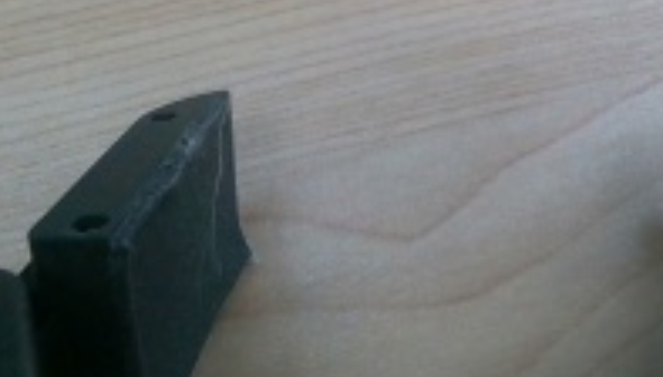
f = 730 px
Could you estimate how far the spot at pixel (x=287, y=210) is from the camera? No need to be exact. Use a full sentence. The spot at pixel (x=287, y=210) is at a depth of 4 inches.
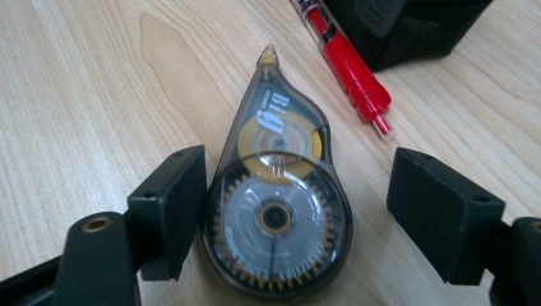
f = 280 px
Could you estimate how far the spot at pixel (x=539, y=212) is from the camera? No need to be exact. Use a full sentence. The spot at pixel (x=539, y=212) is at a depth of 4 inches.
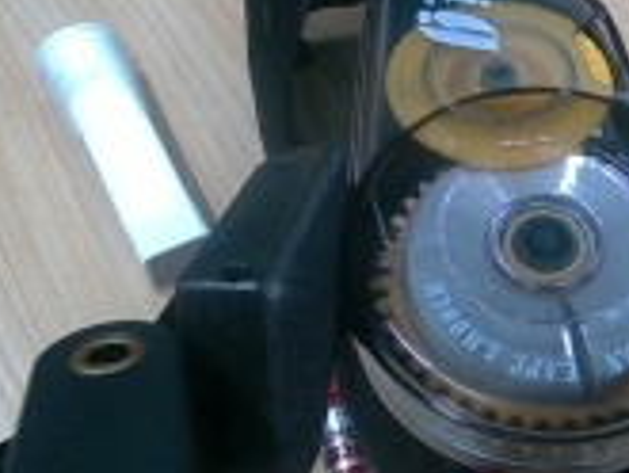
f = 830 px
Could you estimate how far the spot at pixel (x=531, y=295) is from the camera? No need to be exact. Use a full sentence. The spot at pixel (x=531, y=295) is at a depth of 3 inches.
